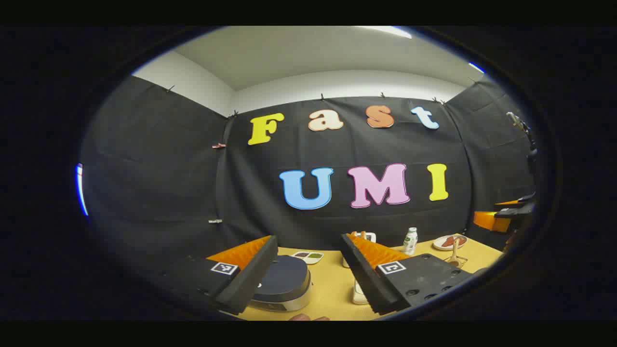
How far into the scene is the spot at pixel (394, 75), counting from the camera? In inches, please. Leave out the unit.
35.9
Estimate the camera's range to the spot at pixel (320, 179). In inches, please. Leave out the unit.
36.4
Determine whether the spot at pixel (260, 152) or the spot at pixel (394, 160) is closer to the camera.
spot at pixel (394, 160)
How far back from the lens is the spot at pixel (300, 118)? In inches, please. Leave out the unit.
39.7
